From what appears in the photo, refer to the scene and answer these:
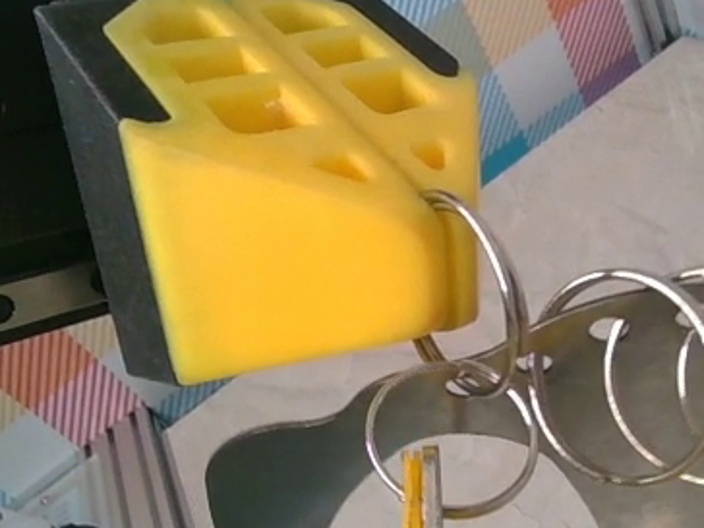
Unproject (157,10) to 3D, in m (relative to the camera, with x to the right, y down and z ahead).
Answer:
(-0.028, -0.036, 0.114)

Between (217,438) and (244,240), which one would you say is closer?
(244,240)

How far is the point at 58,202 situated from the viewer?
138mm

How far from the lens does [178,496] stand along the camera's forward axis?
70.5 cm

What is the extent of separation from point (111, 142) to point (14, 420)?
0.795 m

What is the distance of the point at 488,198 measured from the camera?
79.4 cm

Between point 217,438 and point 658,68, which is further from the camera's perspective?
point 658,68

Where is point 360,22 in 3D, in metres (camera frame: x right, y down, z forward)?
(0.002, -0.037, 0.120)

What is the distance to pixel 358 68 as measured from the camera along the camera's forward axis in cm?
10.9

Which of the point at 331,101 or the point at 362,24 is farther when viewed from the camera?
the point at 362,24

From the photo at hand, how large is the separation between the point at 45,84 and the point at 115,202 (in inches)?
1.83

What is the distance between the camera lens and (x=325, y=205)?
8.2cm

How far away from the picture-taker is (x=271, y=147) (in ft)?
0.286

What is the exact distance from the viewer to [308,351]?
89mm

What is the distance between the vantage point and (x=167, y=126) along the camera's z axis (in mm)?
87

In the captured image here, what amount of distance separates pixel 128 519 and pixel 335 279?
0.704 m

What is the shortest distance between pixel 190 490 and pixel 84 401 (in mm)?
188

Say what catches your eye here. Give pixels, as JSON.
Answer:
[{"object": "small silvery ring", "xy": [449, 440]}, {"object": "key", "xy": [426, 517]}]
